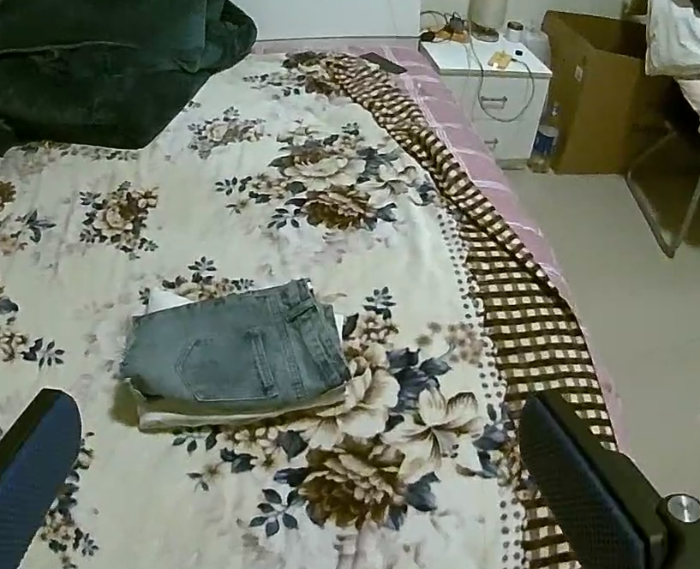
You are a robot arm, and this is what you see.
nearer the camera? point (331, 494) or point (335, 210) point (331, 494)
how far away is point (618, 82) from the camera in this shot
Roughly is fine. about 187 centimeters
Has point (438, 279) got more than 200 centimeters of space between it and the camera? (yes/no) no
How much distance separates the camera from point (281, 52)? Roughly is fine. about 178 centimeters
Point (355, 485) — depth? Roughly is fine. about 75 centimeters
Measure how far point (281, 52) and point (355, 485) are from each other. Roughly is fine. about 156 centimeters
